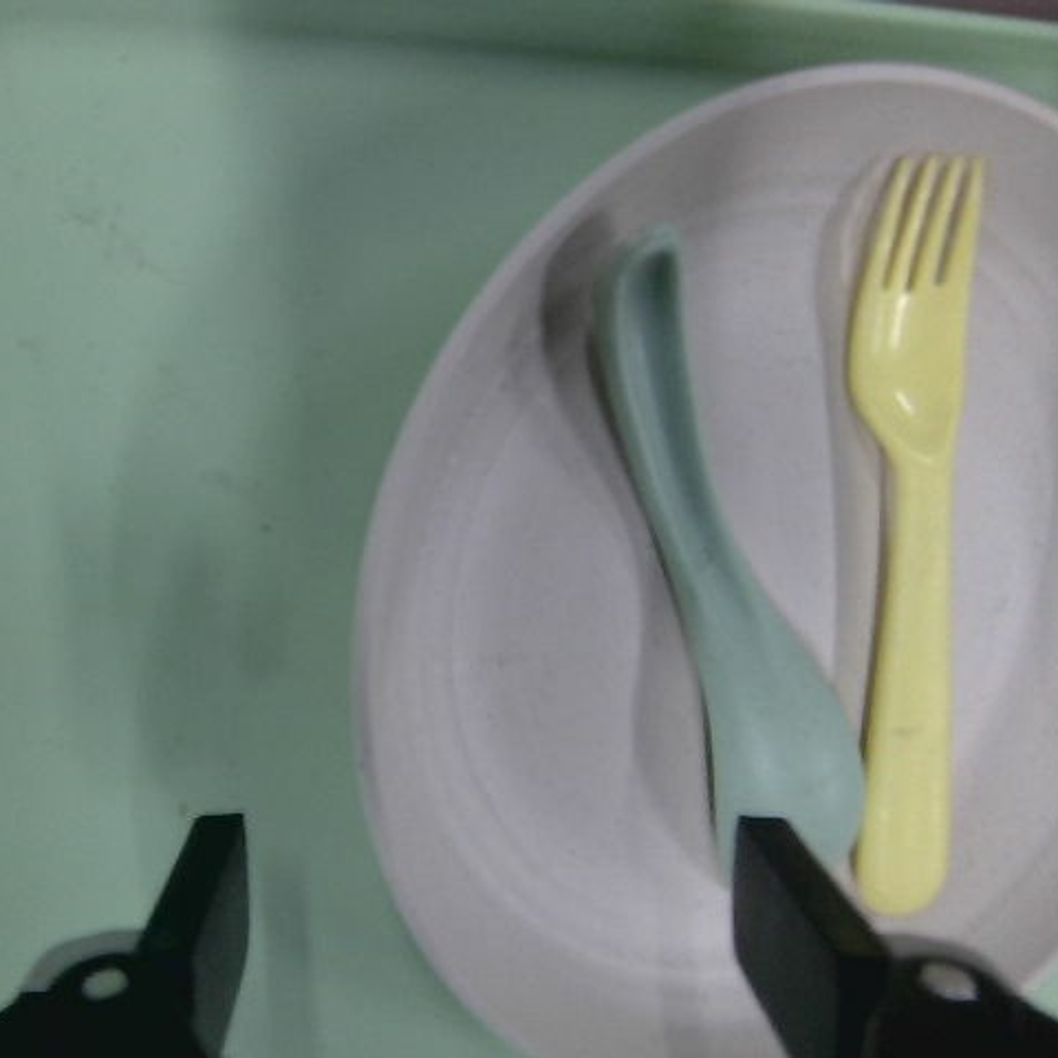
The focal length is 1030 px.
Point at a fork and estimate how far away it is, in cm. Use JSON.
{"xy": [918, 270], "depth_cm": 21.3}
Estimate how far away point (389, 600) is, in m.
0.196
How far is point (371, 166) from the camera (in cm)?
19.2
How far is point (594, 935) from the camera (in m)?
0.229
